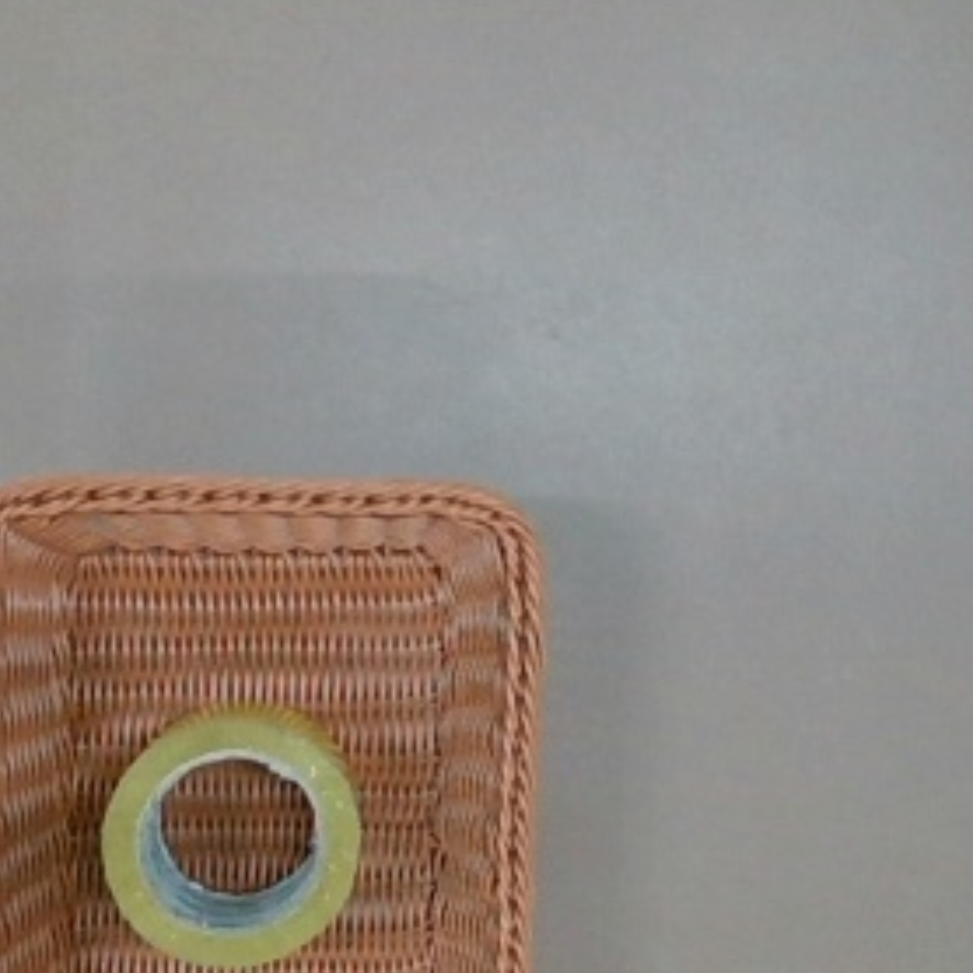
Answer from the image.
From the camera's own point of view, is the tape toward its right or left?
A) right
B) left
B) left
If x were measured leftward from the right edge, which of the tape and the image centre would have the higher x, the centre or the object?
A) the centre
B) the object
B) the object
